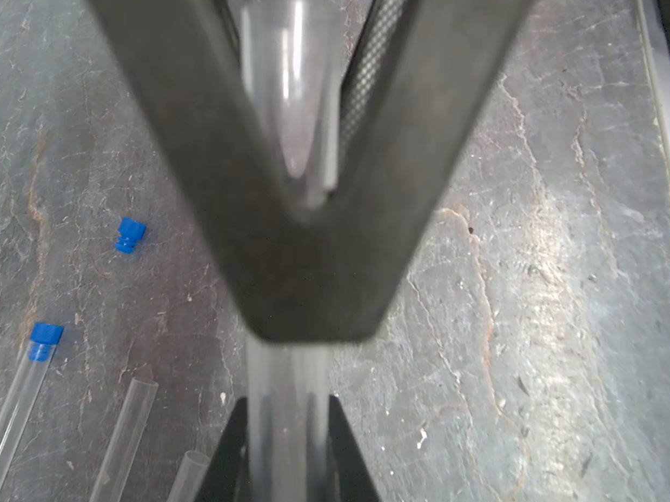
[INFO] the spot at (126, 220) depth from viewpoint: 22.2 cm
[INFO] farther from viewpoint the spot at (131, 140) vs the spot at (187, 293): The spot at (131, 140)
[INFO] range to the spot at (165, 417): 19.9 cm
